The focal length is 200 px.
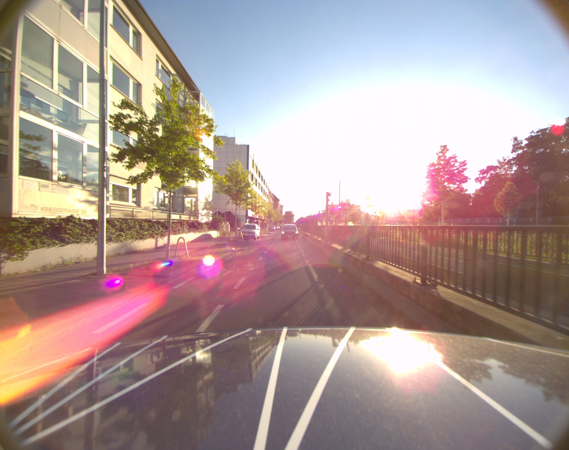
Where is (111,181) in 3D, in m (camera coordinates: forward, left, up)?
(10.39, 9.04, 2.38)

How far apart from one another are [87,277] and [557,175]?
60397 millimetres

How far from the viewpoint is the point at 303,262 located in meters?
8.60

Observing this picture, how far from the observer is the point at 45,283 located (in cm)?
505

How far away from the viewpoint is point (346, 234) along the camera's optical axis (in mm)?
7876

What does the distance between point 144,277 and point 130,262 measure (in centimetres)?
291

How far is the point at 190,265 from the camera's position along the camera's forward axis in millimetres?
7528

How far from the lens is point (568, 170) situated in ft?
114

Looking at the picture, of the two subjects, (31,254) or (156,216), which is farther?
(156,216)

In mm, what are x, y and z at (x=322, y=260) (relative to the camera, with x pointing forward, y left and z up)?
(9059, -1661, -1491)

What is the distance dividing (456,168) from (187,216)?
20.3 m

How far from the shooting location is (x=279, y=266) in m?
7.93

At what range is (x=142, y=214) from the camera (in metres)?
10.7

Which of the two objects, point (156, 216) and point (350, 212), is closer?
point (156, 216)

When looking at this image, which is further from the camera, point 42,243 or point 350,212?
point 350,212

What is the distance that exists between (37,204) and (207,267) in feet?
17.9

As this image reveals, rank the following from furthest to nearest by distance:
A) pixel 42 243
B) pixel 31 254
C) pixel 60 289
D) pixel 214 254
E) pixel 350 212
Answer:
pixel 350 212
pixel 214 254
pixel 42 243
pixel 31 254
pixel 60 289

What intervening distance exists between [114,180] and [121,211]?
5.33 feet

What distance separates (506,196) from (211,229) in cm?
3077

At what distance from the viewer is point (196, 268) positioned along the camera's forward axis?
747cm

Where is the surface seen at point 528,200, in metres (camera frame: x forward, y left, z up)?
(36.34, -44.12, 4.89)

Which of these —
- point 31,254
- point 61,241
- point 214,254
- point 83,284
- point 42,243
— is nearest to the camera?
point 83,284

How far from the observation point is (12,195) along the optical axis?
5.68m
